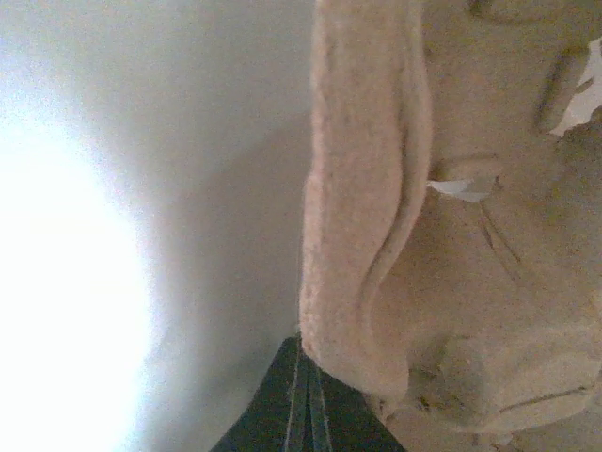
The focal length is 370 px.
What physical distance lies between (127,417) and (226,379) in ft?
0.095

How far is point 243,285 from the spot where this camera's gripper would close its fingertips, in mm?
28

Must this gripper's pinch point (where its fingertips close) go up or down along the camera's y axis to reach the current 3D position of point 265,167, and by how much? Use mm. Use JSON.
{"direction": "up", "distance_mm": 50}

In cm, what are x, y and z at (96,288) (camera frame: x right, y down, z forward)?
(-5.1, 1.6, 9.2)

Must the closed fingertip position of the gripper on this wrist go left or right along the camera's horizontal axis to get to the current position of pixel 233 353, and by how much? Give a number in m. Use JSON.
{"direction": "left", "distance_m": 0.022}

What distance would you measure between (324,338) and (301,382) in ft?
0.039

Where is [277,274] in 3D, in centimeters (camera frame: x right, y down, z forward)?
(-0.6, 1.4, 11.3)

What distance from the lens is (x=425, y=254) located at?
0.106m

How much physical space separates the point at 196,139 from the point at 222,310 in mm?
49

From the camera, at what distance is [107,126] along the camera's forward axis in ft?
0.279

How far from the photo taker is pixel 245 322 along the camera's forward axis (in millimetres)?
112

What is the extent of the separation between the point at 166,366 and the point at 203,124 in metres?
0.068

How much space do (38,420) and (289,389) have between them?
2.85 inches

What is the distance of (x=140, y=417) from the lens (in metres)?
0.105

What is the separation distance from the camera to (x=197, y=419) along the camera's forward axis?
4.45 inches

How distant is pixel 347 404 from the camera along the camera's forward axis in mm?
62

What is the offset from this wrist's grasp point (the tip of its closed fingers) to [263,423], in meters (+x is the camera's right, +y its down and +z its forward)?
(-0.008, -0.003, -0.038)

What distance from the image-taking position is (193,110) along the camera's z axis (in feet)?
0.303

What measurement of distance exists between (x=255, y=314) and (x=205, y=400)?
0.102ft

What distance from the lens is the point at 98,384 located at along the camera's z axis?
98mm

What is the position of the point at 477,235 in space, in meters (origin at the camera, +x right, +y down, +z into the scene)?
(0.054, 0.003, 0.110)

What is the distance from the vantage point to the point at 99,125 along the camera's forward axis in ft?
0.277
